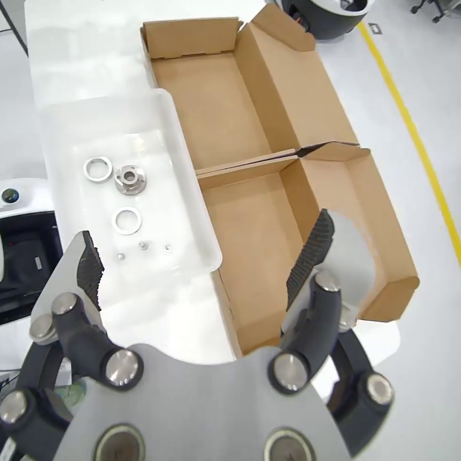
Along the camera's viewing axis, the translucent white tray at (138, 129) is 43.3 cm out.
Edge to edge, the translucent white tray at (138, 129) spans 19.6 cm.
Taking its longest dimension, the translucent white tray at (138, 129) measures about 31.8 cm.
